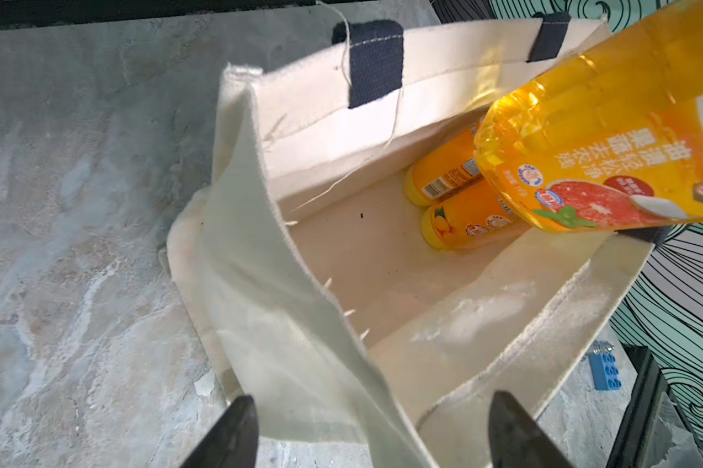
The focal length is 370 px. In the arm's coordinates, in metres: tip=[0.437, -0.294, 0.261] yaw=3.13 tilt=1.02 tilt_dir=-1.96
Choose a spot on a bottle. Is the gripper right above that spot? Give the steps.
Bottle: at (652, 127)
Going straight down, the gripper lands at: (207, 392)
Error right in the picture ≈ 0.125 m
Error up in the picture ≈ 0.101 m
Picture right, in the arm's axes = (cos(yaw), sin(yaw)) = (cos(3.13), sin(3.13)) = (-1.000, 0.012)
Picture up, in the arm's axes = (-sin(yaw), cos(yaw)) = (-0.012, -1.000)
Move = error right * picture right + error up * picture up = 0.125 * (-1.000, 0.012) + 0.101 * (-0.012, -1.000) = (-0.126, -0.100) m
New position = tip + move = (0.437, -0.294) + (-0.126, -0.100) = (0.311, -0.394) m
Length of the move = sqrt((-0.126)^2 + (-0.100)^2) = 0.161 m
Lined up (within 0.02 m)? 0.161 >= 0.02, so no
